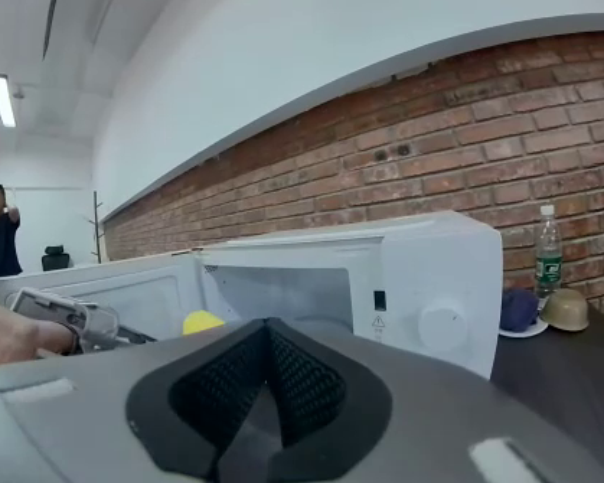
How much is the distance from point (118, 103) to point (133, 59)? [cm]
about 54.5 centimetres
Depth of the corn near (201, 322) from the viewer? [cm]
about 27.3 centimetres
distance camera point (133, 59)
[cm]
about 138.7 centimetres
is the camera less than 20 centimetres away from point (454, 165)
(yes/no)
no
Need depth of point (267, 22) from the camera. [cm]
about 59.9 centimetres
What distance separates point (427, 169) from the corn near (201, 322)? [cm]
about 67.1 centimetres
